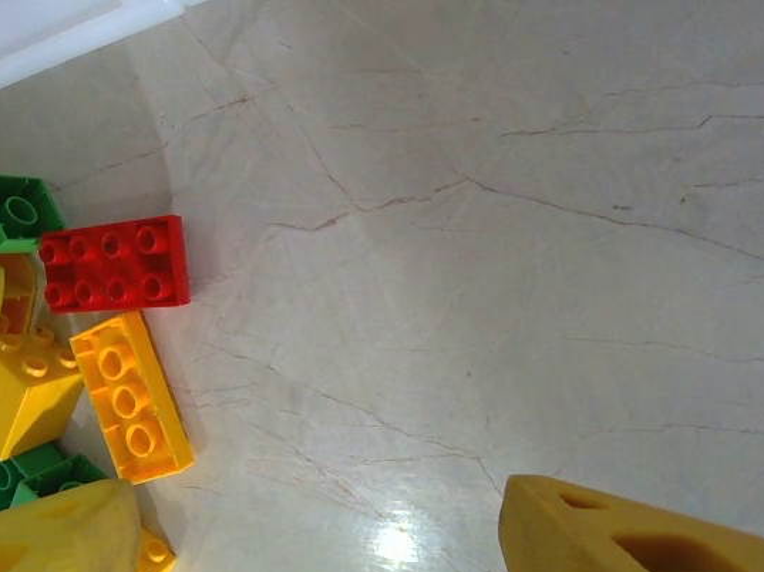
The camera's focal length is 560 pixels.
Turning the camera which way, left or right, would succeed in moving the flat red brick at (114, 262) toward the centre of the frame?
left
Which half of the photo would you search to find the flat red brick at (114, 262), left or right?
left
Counting pixel rows from the top of the image, which of the flat red brick at (114, 262) or the orange brick at (133, 400) has the higher row index?
the orange brick
